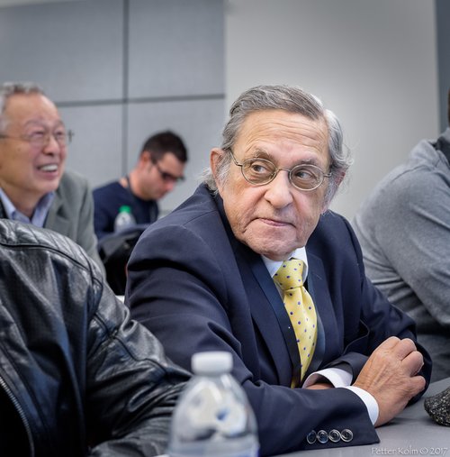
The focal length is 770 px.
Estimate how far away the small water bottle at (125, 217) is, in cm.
410.2
